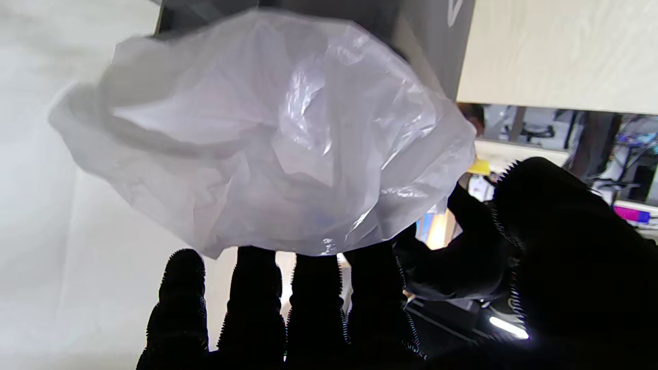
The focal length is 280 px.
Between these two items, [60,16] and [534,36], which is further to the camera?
[534,36]

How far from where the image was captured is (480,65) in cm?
63.7

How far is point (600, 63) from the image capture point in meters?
0.51

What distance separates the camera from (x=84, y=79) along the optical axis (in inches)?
13.09

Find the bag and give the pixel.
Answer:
[288,154]

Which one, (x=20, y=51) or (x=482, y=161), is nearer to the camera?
(x=20, y=51)

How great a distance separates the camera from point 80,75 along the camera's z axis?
12.95 inches

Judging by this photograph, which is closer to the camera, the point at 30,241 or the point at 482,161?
the point at 30,241

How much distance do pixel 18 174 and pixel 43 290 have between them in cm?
13.8

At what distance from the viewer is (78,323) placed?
35.4cm

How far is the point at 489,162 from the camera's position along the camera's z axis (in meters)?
2.03

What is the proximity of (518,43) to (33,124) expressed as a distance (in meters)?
0.74

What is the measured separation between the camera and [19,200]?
11.92 inches

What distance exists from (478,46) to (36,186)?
74.9 cm

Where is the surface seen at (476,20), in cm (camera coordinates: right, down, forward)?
(27.5, -29.1, 48.9)

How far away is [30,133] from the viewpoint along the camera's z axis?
298mm

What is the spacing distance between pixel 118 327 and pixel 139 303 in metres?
0.04

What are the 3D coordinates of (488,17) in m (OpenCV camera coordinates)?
(0.286, -0.287, 0.472)
